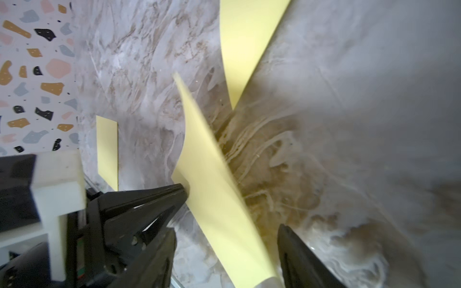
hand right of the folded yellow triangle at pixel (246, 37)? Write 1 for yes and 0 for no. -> 0
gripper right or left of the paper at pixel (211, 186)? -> right
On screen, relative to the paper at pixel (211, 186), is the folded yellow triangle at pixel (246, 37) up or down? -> up
